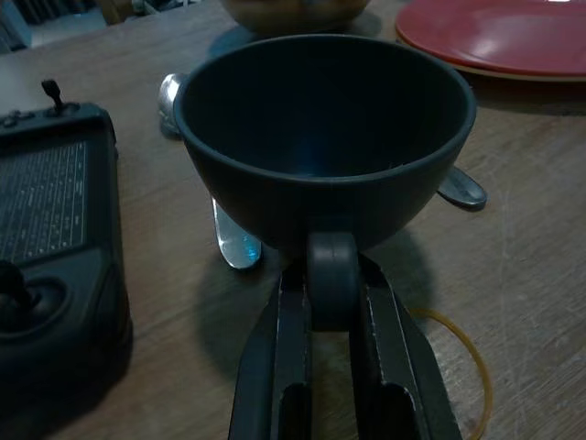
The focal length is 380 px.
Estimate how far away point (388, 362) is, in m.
0.067
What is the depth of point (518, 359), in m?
0.125
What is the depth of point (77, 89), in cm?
34.6
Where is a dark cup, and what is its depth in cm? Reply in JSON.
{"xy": [312, 133], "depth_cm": 16.5}
